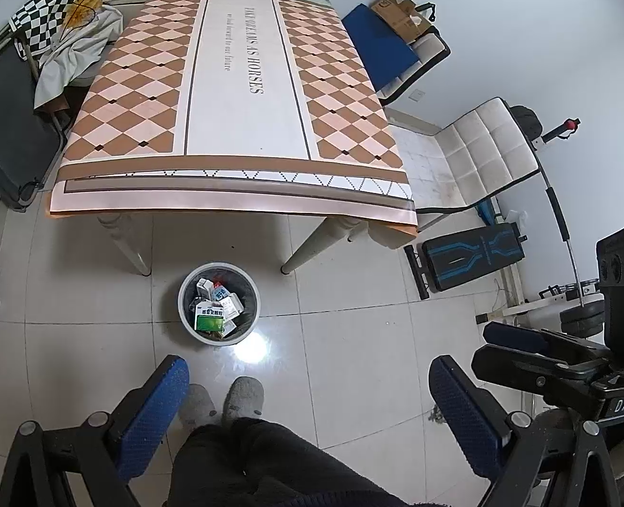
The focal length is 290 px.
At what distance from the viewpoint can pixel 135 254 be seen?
0.71 metres

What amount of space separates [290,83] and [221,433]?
973mm

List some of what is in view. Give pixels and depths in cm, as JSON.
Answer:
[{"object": "weight bench", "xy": [467, 253], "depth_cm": 149.1}, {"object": "round grey trash bin", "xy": [187, 315], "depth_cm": 79.2}, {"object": "table", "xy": [233, 91], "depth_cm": 50.0}]

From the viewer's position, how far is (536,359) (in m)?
0.10

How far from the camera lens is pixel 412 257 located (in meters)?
1.50

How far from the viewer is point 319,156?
0.52 m

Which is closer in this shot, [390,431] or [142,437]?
[142,437]

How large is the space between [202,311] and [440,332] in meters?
1.25

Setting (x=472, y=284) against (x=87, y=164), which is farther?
(x=472, y=284)

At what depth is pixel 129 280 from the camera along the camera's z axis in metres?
0.93

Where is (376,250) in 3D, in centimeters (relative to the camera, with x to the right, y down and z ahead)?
(32.2, -1.4, 142.6)

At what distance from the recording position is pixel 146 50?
1.504 feet

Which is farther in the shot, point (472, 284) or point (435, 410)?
point (472, 284)

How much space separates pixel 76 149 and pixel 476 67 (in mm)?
1943

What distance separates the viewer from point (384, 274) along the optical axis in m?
1.40

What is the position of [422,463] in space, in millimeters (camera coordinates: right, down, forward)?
(593, 1098, 1164)

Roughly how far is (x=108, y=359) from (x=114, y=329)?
4.54 inches

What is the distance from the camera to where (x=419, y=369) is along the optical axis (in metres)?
1.32
